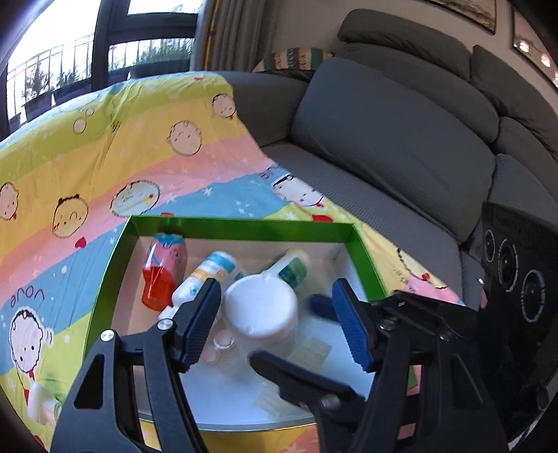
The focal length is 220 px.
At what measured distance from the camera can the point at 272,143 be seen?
26.40 inches

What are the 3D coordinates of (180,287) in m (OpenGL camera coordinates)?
(-0.094, -0.056, -0.182)

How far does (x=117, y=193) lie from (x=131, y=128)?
13.9cm

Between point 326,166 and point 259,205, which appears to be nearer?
point 259,205

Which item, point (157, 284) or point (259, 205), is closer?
point (157, 284)

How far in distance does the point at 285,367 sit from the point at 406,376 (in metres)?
0.054

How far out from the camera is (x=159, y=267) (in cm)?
18.8

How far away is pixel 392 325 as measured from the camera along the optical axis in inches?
2.85

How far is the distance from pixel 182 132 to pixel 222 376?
450mm

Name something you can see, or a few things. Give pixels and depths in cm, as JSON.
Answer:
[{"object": "green tray", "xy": [244, 226], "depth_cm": 23.5}, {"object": "white jar", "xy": [259, 306], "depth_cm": 10.8}]

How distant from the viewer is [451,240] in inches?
18.38

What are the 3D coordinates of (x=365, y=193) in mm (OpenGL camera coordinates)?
(226, 91, -528)

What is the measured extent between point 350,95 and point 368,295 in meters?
0.588

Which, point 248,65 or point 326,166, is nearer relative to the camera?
point 326,166

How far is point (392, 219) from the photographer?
0.464 metres

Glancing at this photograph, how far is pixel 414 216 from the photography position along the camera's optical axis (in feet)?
1.653

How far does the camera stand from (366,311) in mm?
84

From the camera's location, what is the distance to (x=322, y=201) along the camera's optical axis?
426 mm
